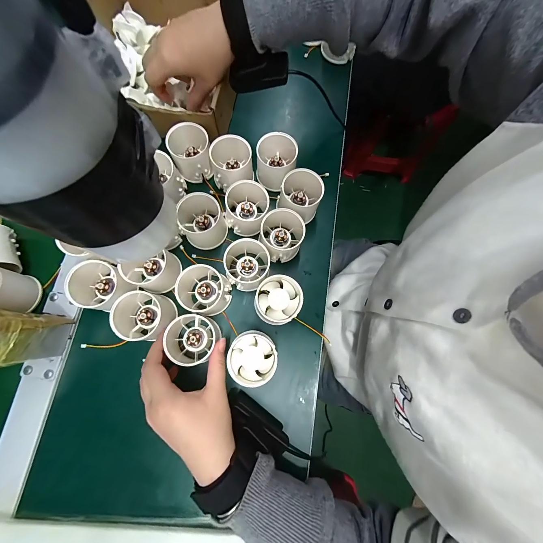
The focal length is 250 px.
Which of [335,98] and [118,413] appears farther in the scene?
[335,98]

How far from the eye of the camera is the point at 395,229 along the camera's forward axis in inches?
54.69

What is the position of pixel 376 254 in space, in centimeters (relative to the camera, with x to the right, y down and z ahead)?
(19.1, -3.2, 46.0)

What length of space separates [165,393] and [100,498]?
6.63 inches

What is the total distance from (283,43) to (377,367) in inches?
14.10

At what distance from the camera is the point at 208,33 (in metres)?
0.260

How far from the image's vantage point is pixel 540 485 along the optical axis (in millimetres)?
144

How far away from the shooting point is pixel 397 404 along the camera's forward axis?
0.235 meters

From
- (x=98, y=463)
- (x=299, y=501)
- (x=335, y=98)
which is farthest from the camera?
(x=335, y=98)

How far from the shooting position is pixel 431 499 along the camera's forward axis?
201mm

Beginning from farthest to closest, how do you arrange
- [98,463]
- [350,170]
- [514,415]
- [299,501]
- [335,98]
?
[350,170], [335,98], [98,463], [299,501], [514,415]

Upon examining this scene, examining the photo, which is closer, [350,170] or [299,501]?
[299,501]

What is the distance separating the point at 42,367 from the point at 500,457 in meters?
0.432

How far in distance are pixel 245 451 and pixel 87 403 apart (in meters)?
0.195

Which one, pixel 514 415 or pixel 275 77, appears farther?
pixel 275 77

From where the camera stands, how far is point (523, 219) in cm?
17.8

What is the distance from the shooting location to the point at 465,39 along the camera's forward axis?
0.690 feet

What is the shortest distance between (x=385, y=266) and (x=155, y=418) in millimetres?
301

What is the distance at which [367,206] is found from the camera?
1.340 m

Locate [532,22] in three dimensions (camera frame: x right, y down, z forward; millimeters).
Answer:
(184, -176, 177)

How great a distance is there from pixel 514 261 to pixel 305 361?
22.9 centimetres

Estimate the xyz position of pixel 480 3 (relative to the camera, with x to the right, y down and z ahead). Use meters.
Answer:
(0.159, -0.203, 0.190)

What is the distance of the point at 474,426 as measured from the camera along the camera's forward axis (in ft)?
0.577
